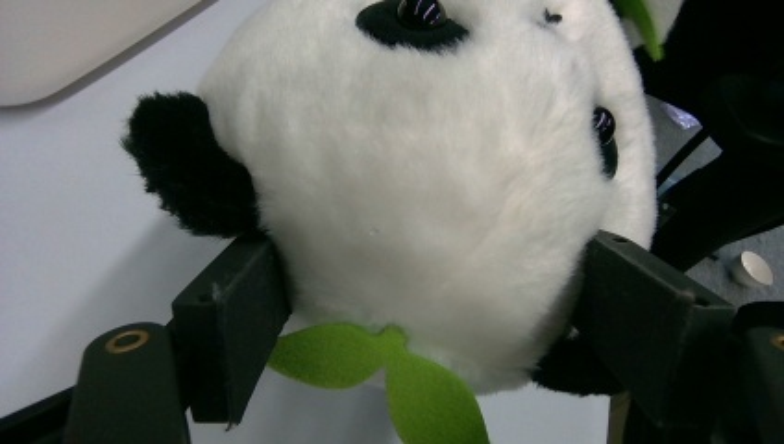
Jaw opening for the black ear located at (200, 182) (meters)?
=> About 0.015 m.
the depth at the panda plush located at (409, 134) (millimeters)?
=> Around 71 mm.
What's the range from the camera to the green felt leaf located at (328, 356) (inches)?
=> The green felt leaf located at (328, 356) sits about 3.3 in away.
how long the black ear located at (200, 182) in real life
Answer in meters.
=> Approximately 0.031 m.
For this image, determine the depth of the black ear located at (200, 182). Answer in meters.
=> 0.076 m.
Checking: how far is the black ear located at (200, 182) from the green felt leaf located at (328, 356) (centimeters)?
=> Estimated: 4.3 cm.
